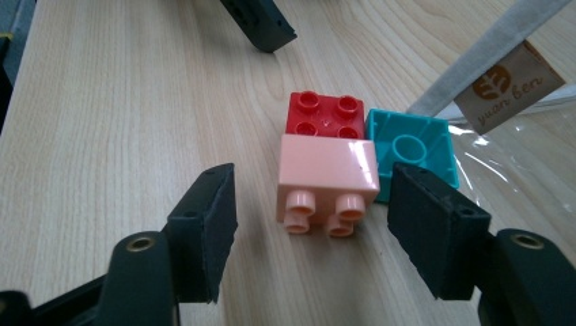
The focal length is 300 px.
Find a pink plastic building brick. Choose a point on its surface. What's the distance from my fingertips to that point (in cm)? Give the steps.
Where the fingertips would meet: at (311, 180), depth ≈ 11.2 cm
Pink plastic building brick: at (329, 186), depth ≈ 8.9 cm
Ahead = object depth − fingertip depth = 8.9 − 11.2 = -2.3 cm
Right of the fingertips ≈ 0.4 cm
Down from the fingertips ≈ 0.1 cm
Straight-line distance = √(ahead² + right² + down²) = √((-2.3)² + 0.4² + 0.1²) = 2.3 cm
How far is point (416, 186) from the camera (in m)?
0.08
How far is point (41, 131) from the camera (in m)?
0.13
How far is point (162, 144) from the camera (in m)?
0.13
